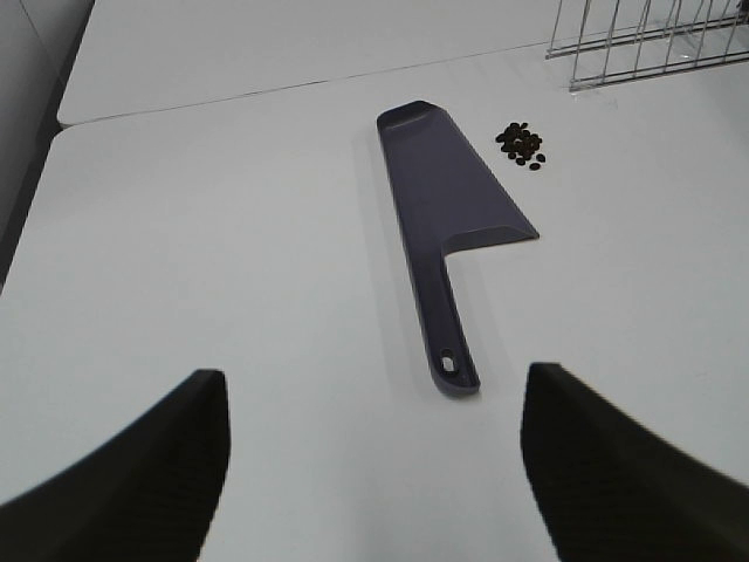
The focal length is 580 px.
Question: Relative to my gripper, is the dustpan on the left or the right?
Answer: right

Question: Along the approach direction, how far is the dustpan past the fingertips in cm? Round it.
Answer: approx. 39 cm

